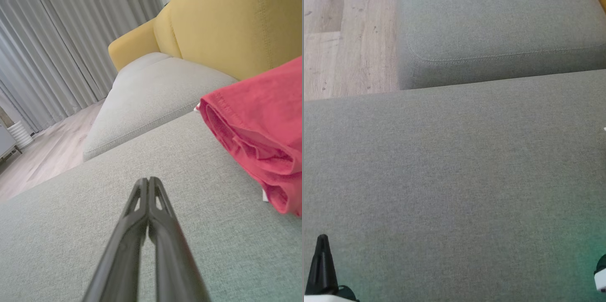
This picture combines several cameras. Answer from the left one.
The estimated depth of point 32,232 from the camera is 287 millimetres.
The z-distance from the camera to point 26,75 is 3414 millimetres.
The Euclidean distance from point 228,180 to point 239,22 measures 514 millimetres.
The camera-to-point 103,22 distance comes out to 3183 millimetres.
